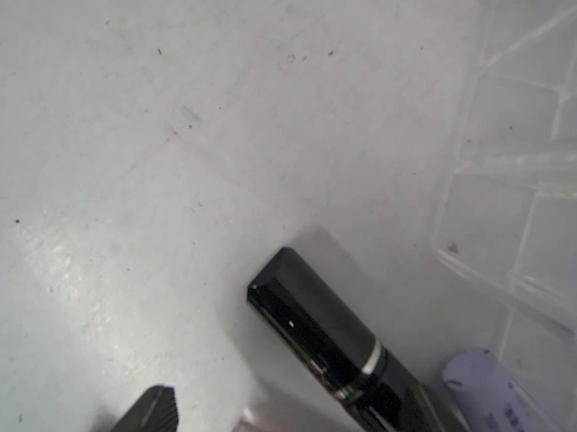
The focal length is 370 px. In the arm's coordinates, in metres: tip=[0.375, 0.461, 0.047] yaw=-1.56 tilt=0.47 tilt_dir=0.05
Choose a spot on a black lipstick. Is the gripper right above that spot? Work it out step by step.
Black lipstick: at (353, 365)
Where the gripper would land: (291, 360)
Error right in the image ≈ 0.018 m
Error up in the image ≈ 0.007 m
Image right, in the arm's axes = (cos(yaw), sin(yaw)) = (cos(-1.56), sin(-1.56)) = (0.011, -1.000)
Image up, in the arm's axes = (-sin(yaw), cos(yaw)) = (1.000, 0.011)
Move = error right × image right + error up × image up = 0.018 × (0.011, -1.000) + 0.007 × (1.000, 0.011) = (0.007, -0.018) m
New position = tip + move = (0.375, 0.461) + (0.007, -0.018) = (0.382, 0.443) m
Distance to move = √(0.007² + (-0.018)²) = 0.019 m
Lined up (within 0.02 m)? 0.019 < 0.02, so yes
